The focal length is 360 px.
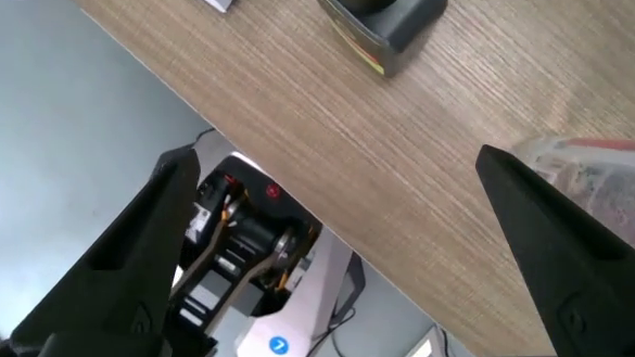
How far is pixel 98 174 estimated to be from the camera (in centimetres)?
117.2

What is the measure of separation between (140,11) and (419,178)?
251mm

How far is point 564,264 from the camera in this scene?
0.085 meters

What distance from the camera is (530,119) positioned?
0.244 meters

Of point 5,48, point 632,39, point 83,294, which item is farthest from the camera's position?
point 5,48

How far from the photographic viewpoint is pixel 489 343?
266 mm

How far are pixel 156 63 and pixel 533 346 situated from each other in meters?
0.355

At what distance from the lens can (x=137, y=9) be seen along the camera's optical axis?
0.276m

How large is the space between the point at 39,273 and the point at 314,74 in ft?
4.842

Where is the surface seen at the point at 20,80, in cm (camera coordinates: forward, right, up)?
(114.9, -98.4, 32.4)

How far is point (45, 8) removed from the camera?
1102mm

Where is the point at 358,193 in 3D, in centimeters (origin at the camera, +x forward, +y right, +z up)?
(27.0, 3.1, -1.1)

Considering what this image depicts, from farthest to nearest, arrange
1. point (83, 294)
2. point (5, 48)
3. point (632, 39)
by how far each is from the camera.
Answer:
1. point (5, 48)
2. point (632, 39)
3. point (83, 294)

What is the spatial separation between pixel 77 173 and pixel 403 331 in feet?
3.869

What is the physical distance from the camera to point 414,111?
25.5 cm

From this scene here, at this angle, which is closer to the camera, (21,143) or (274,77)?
(274,77)

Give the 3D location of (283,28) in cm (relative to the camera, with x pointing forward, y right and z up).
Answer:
(26.1, -2.5, 11.0)

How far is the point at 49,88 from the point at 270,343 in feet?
3.519

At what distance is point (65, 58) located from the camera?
112.1cm

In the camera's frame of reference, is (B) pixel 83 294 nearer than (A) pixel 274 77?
Yes

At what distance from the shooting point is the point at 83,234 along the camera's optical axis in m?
1.209

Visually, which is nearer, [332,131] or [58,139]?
[332,131]

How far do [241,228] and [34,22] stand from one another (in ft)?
3.191
